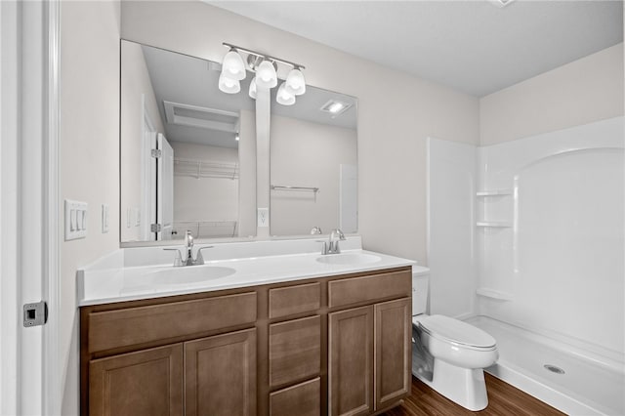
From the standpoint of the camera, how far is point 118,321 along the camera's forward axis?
98 centimetres

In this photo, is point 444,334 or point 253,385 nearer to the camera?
point 253,385

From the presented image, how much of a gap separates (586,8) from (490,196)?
1.59m

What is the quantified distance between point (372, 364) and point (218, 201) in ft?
4.10

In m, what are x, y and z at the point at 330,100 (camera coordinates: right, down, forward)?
(0.13, -0.79, 2.11)

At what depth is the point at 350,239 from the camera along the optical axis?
2145 mm

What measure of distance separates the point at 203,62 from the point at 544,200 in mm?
2899

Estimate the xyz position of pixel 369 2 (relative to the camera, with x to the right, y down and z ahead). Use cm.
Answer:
(33, -119, 168)

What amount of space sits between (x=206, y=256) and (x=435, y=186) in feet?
6.68

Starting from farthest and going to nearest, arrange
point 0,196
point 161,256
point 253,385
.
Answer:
point 161,256
point 253,385
point 0,196

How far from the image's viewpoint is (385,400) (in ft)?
5.08

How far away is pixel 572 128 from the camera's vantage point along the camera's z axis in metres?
2.30

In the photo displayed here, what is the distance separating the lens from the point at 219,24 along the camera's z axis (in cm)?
174

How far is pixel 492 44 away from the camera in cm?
209

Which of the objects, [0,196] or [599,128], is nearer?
[0,196]

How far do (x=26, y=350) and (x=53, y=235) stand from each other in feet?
0.82

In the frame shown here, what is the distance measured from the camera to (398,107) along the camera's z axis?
8.07 feet

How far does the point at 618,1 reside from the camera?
5.44 feet

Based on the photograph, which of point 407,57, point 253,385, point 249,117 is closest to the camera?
point 253,385

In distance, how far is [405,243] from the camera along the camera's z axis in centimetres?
246

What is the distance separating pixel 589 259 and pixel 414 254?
1306 mm

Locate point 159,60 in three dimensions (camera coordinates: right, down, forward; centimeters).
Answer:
(-85, -83, 161)

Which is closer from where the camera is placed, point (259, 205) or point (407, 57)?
point (259, 205)
